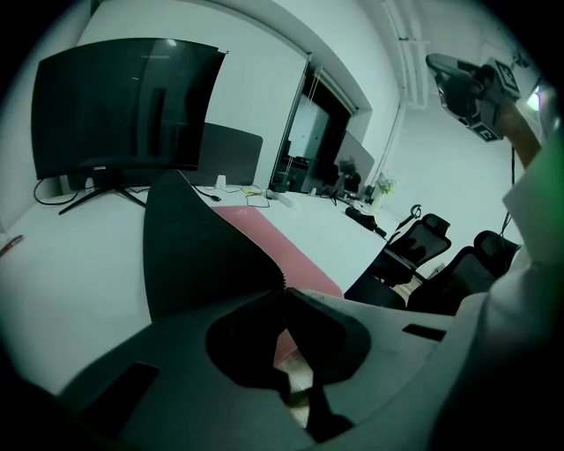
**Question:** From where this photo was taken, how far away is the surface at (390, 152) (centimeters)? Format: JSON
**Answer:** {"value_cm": 179.4}

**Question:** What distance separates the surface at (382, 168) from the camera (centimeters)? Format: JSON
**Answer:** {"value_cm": 189.6}

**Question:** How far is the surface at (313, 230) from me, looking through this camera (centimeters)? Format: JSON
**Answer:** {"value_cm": 45.9}

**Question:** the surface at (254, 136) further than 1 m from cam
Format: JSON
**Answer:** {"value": false}

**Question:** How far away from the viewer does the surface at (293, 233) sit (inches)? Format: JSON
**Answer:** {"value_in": 15.6}

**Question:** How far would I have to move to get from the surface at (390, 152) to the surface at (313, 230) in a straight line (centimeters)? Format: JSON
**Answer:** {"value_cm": 260.8}

